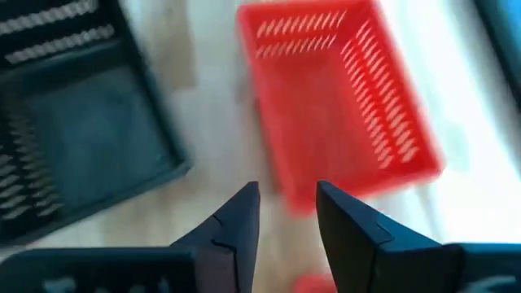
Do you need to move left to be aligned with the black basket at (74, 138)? yep
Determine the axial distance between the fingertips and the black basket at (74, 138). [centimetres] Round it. 10 centimetres forward.
